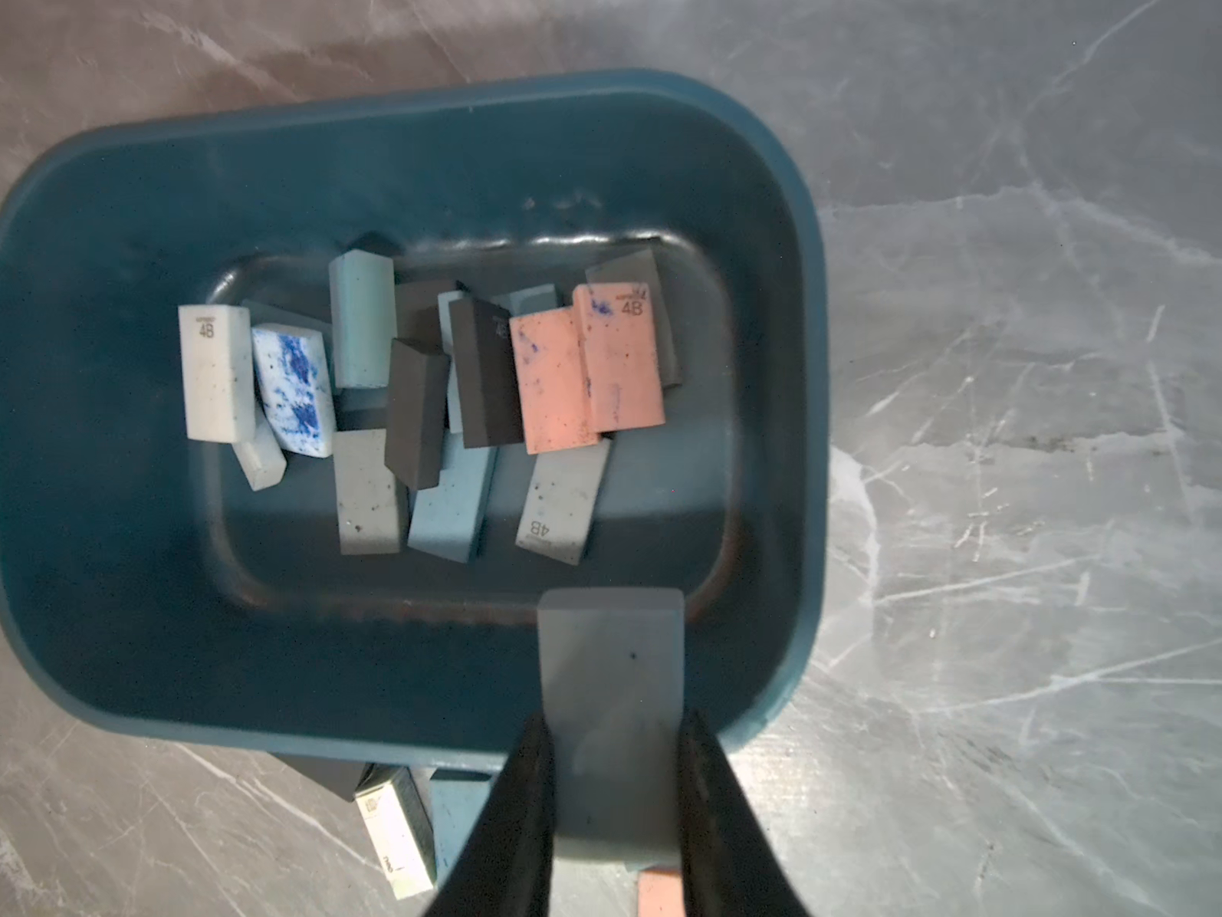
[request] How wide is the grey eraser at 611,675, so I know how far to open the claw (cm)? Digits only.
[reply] 2.2
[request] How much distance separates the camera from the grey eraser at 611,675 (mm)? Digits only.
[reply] 87
